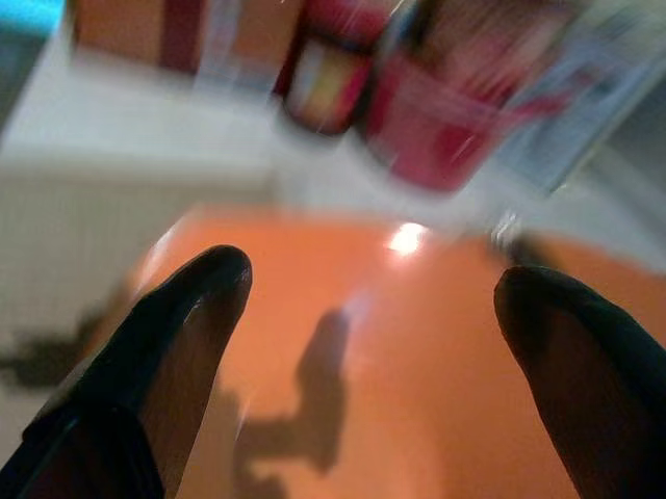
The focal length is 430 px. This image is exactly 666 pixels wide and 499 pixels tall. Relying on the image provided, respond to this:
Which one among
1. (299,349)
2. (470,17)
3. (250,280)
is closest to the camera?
(250,280)

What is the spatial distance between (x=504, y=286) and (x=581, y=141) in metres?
0.349

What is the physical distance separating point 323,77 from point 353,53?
0.028 m

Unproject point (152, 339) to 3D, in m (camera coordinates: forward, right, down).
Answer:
(0.064, -0.028, 0.014)

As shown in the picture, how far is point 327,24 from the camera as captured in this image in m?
0.298

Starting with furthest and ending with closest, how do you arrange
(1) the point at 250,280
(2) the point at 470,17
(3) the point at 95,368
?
(2) the point at 470,17 → (1) the point at 250,280 → (3) the point at 95,368

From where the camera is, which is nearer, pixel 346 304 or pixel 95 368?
pixel 95 368

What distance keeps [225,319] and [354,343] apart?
11.7 centimetres

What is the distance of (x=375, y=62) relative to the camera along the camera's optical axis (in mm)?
324

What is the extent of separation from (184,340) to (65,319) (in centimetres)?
14.3

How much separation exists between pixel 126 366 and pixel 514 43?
1.002 ft

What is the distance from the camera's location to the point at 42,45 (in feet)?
1.029

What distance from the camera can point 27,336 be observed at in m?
0.170

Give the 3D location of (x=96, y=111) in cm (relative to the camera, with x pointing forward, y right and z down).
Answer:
(28.3, -16.3, -9.3)

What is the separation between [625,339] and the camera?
6.7cm

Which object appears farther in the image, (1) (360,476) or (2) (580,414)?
(1) (360,476)

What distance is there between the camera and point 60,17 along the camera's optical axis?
1.092 feet

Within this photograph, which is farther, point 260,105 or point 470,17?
point 260,105

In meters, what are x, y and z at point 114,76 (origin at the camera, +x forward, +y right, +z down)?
(0.319, -0.169, -0.132)

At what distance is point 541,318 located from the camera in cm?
8.5

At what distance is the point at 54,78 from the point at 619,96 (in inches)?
17.14

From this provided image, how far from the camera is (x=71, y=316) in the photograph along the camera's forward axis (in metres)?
0.181

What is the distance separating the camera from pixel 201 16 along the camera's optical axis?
0.309 meters
